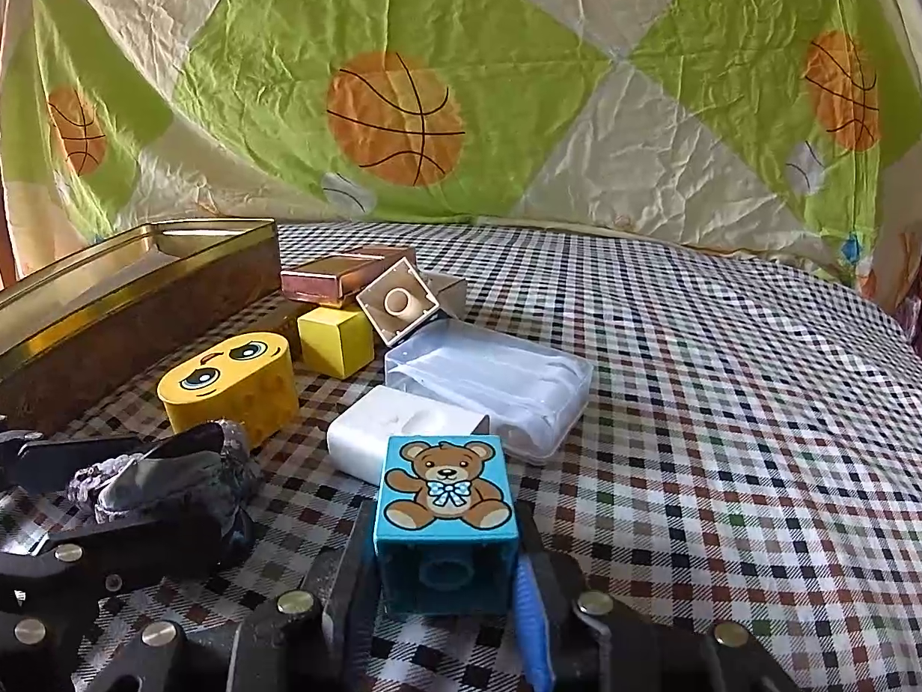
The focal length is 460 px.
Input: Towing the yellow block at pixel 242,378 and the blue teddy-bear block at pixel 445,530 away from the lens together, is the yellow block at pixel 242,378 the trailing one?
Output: no
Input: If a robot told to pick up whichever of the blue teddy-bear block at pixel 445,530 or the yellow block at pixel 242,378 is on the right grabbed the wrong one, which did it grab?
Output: the yellow block
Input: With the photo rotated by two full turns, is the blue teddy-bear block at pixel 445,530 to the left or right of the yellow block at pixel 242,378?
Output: right
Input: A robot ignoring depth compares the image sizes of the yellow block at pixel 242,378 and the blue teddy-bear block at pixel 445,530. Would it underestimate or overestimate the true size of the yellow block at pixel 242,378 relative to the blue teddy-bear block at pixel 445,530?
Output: underestimate
